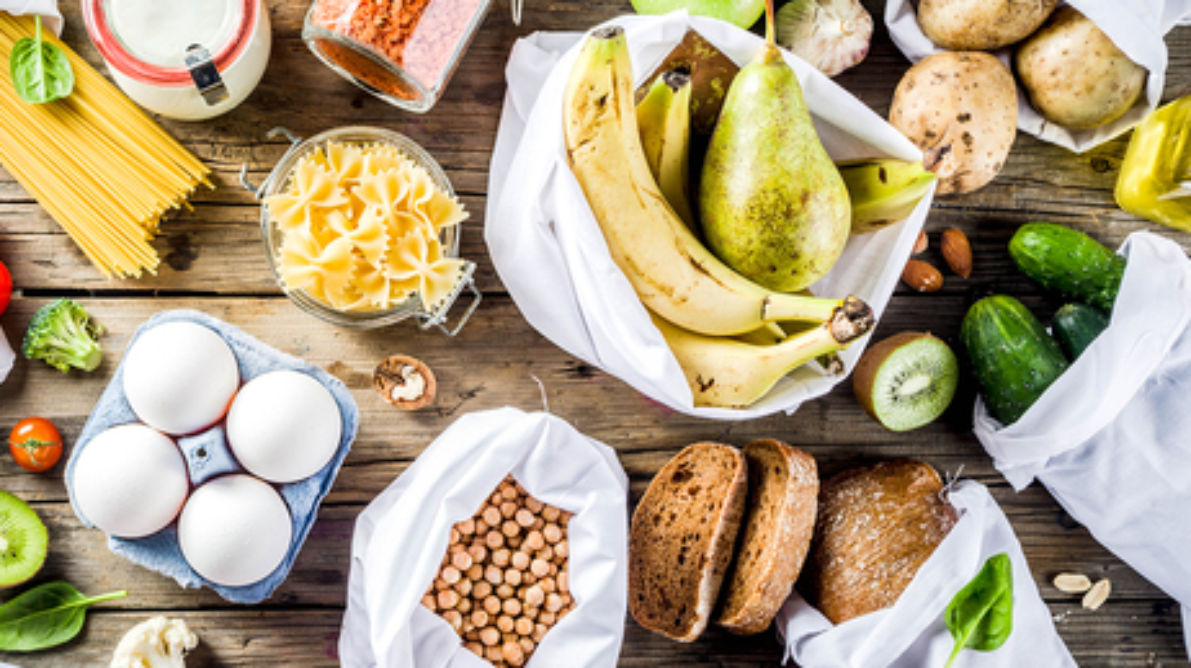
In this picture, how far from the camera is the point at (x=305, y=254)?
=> roughly 408 mm
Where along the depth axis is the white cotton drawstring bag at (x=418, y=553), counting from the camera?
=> roughly 427 mm
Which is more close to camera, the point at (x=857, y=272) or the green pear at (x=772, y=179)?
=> the green pear at (x=772, y=179)
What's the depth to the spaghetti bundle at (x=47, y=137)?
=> roughly 442 mm
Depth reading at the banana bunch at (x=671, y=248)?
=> roughly 406 mm
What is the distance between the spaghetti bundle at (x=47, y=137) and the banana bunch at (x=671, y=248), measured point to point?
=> roughly 264 mm
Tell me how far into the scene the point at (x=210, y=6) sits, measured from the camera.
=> roughly 412 mm
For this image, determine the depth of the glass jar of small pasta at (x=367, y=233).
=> roughly 406 mm
